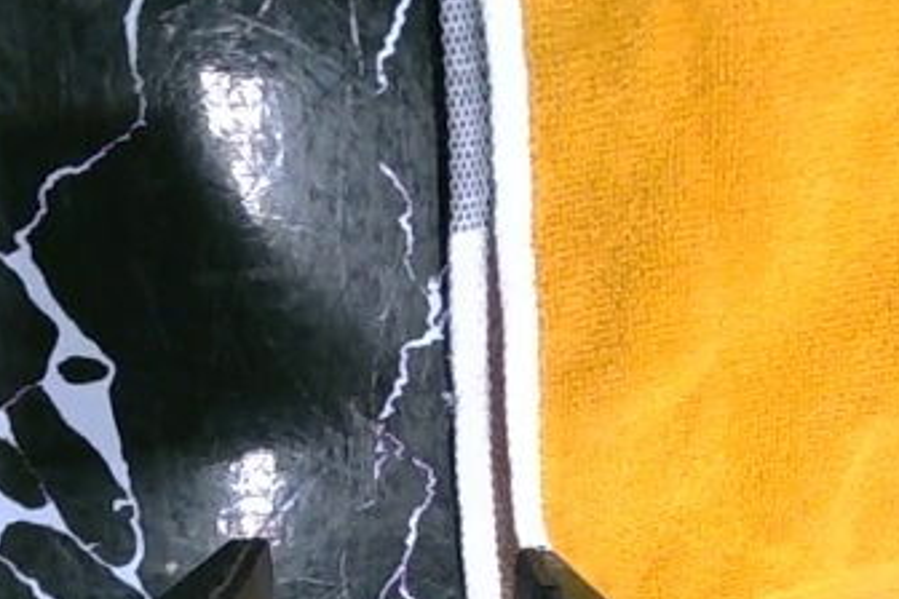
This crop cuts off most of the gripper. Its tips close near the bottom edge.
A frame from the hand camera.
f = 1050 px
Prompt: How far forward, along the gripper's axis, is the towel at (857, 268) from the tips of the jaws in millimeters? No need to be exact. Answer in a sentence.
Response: In the gripper's forward direction, the gap from the tips to the towel measures 72 millimetres.

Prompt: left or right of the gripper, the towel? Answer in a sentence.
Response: Horizontally, the towel is offset from the gripper to the right.

